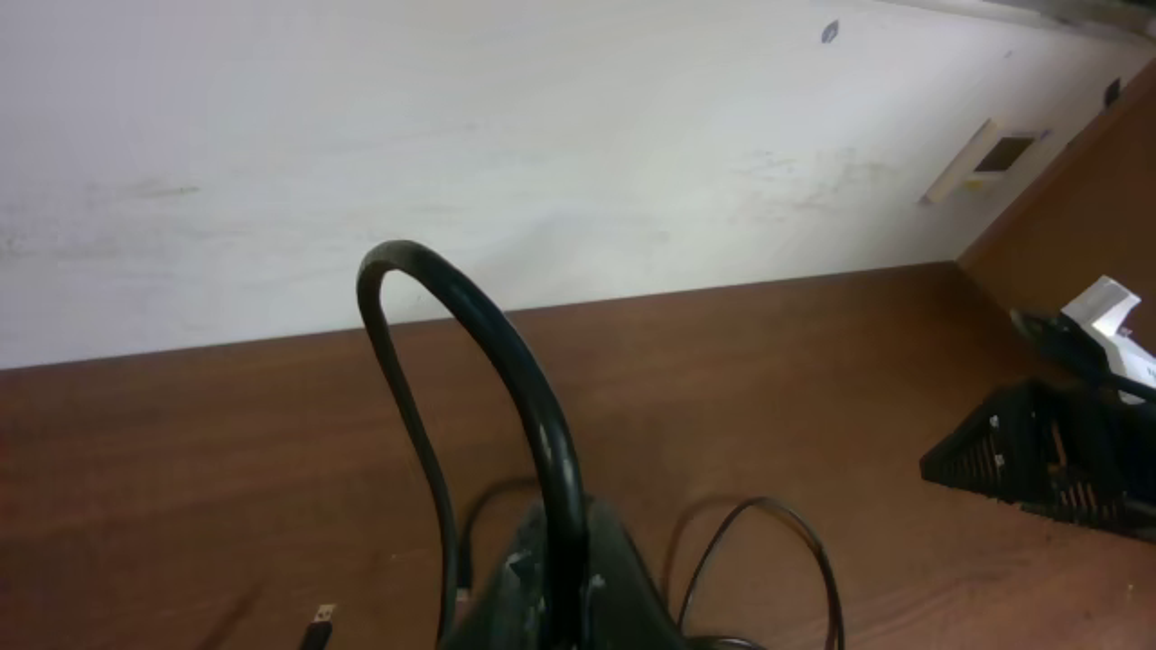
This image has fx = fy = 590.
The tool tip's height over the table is 382 millimetres.
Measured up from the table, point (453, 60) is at 275 millimetres.
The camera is 472 millimetres above the table.
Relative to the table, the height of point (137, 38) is 274 millimetres.
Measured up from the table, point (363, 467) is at 0 millimetres.
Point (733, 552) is 0 millimetres above the table.
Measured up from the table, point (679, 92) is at 262 millimetres.
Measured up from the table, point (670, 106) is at 249 millimetres.
